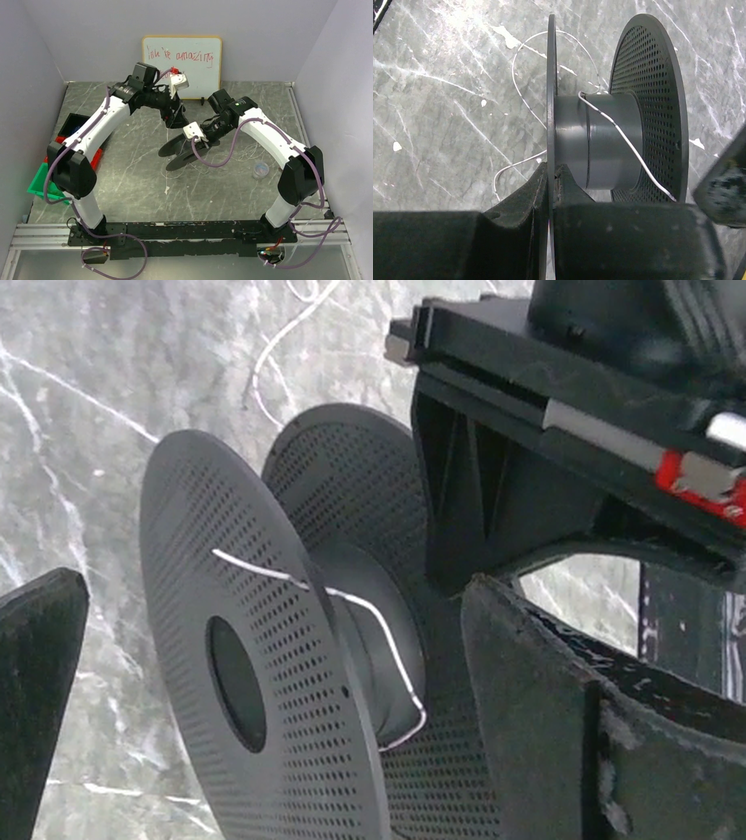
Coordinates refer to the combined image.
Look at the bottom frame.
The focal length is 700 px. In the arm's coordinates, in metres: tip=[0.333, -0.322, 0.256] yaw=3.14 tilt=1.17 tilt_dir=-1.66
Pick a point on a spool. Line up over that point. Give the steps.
Spool: pixel (263, 707)
Where the gripper would land: (219, 628)
Offset right in the image ~ 0.016 m
Offset up in the image ~ -0.027 m
Image right, in the arm's axes = (cos(yaw), sin(yaw)) = (cos(3.14), sin(3.14)) = (-1.000, 0.002)
Image up, in the arm's axes = (-sin(yaw), cos(yaw)) = (-0.002, -1.000)
Move = offset right * image right + offset up * image up = 0.016 * (-1.000, 0.002) + (-0.027) * (-0.002, -1.000) = (-0.016, 0.027) m
Goal = tip + move = (0.333, -0.322) + (-0.016, 0.027) = (0.317, -0.295) m
Length of the move = sqrt((-0.016)**2 + 0.027**2) = 0.031 m
Already lined up (within 0.02 m)? 0.031 >= 0.02, so no
